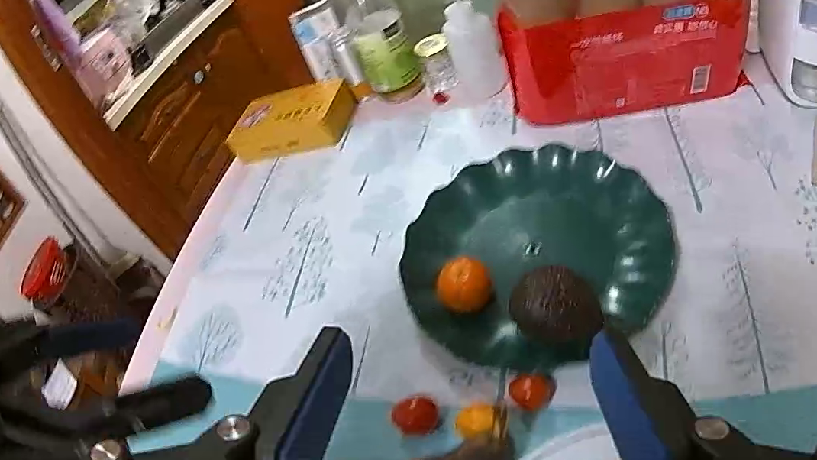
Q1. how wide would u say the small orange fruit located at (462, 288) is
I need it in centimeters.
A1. Maybe 4.5 cm.

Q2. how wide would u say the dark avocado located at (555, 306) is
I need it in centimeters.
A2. Maybe 6.5 cm.

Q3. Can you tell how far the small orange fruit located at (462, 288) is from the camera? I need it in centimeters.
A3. It's about 37.0 cm away.

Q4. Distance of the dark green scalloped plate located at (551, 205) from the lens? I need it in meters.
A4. That's 0.443 m.

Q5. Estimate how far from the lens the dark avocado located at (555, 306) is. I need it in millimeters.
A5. Roughly 321 mm from the viewpoint.

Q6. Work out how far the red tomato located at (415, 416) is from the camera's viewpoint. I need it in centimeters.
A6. The depth is 31.8 cm.

